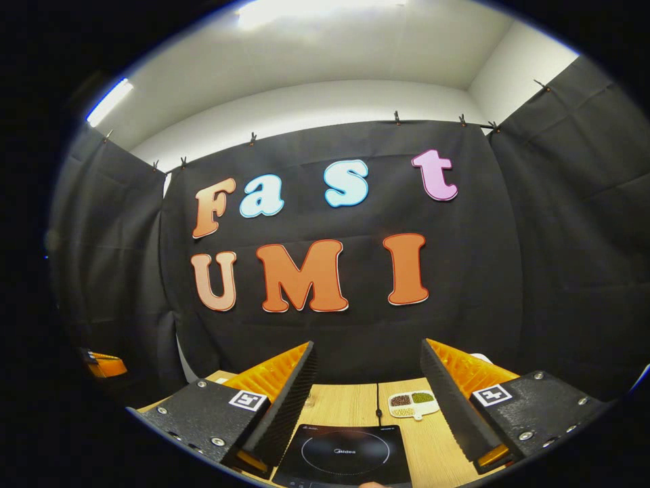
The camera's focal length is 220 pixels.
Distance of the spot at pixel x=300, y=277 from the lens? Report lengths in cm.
84.5 centimeters
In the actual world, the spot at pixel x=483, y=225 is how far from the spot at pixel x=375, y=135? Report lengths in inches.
26.6 inches
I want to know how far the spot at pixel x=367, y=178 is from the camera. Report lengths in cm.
86.0 centimeters
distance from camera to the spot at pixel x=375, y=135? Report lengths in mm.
898 millimeters
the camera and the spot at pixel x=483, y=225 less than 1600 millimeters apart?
yes
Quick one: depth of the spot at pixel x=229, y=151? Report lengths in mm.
1031 millimeters
